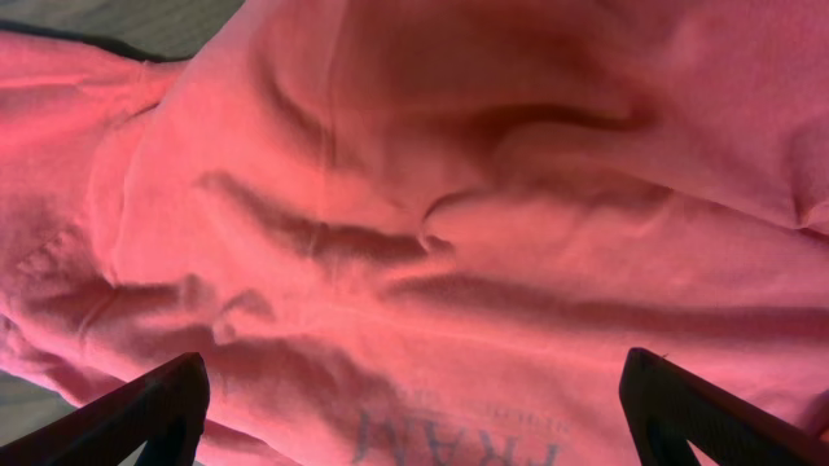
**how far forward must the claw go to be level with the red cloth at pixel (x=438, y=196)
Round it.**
4 inches

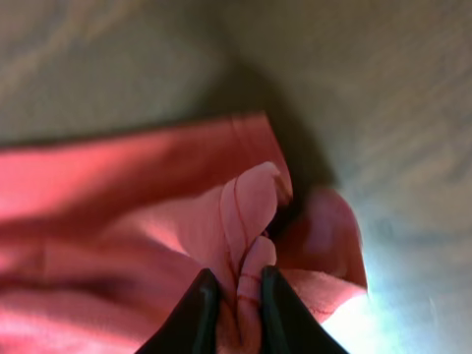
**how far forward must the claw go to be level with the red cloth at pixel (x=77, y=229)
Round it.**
4 inches

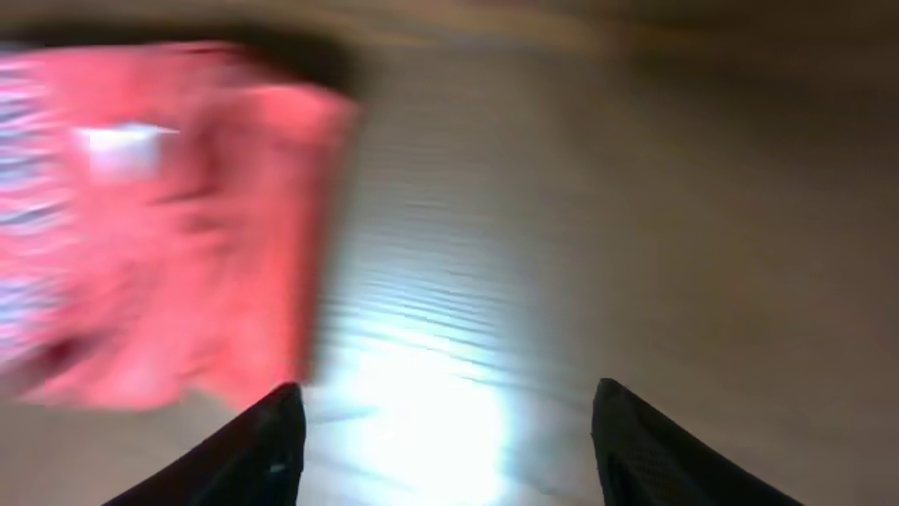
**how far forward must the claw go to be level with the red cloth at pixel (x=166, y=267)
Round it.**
5 inches

